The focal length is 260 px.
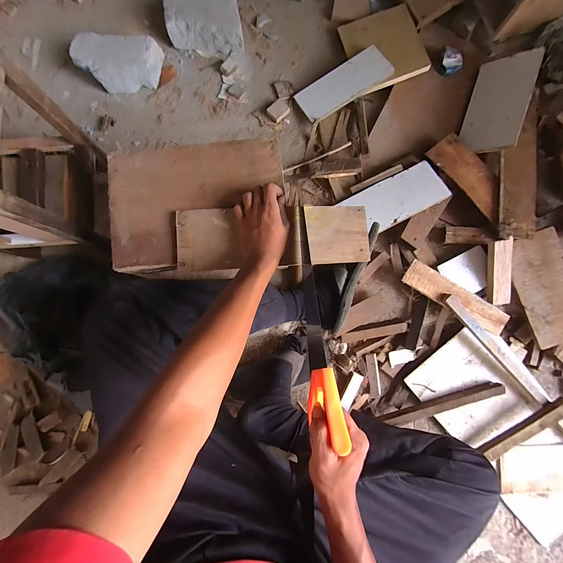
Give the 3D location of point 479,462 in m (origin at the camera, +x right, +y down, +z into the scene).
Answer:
(0.363, 0.332, 0.477)

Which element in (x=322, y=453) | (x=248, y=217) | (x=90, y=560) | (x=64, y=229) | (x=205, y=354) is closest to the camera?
(x=90, y=560)

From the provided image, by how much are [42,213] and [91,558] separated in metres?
0.518

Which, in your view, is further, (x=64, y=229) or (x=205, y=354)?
(x=64, y=229)

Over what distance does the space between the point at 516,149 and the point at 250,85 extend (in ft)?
2.394

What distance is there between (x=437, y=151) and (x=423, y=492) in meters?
0.772

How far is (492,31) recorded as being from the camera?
0.757 meters

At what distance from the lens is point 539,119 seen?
0.712 meters

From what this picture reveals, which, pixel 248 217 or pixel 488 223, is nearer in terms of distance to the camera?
pixel 248 217

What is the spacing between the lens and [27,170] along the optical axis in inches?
22.43

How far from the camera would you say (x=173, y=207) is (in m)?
0.475

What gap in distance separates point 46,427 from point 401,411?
35.25 inches

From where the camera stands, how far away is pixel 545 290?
651 millimetres

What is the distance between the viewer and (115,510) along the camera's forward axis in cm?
16.2

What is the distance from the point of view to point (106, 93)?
73.8 cm

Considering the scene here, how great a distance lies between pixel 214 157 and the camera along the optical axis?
48.5 cm

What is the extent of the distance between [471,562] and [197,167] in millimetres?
1144

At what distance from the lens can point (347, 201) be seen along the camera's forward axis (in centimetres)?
69.5

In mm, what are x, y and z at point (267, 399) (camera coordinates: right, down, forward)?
(-31, 257, 567)

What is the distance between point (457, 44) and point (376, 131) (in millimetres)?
396

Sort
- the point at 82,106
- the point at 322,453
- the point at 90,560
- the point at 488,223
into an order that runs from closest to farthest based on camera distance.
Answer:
the point at 90,560
the point at 322,453
the point at 488,223
the point at 82,106

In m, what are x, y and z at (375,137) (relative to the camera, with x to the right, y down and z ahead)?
(0.263, -0.402, 0.730)

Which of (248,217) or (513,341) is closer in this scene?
(248,217)
